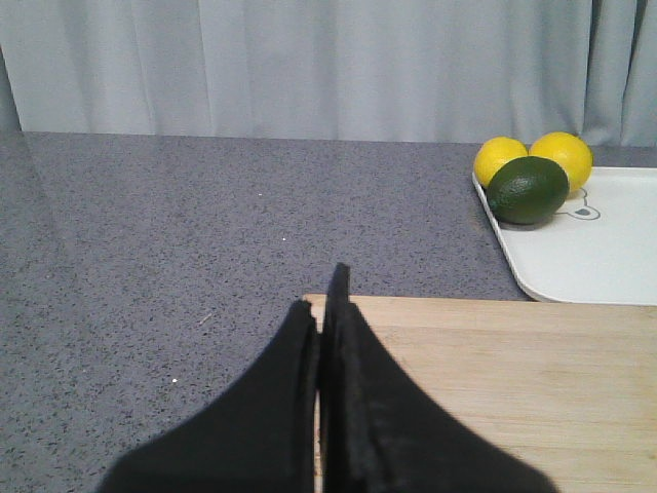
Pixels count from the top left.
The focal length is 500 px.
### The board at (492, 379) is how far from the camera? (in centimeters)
Maybe 32.6 cm.

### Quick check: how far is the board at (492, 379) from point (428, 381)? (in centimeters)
The distance is about 4.1 cm.

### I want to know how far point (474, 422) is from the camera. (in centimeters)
Point (474, 422) sits about 29.7 cm away.

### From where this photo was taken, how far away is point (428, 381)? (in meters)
Close to 0.324 m.

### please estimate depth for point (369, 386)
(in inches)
Close to 3.1 in.

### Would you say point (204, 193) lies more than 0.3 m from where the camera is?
Yes

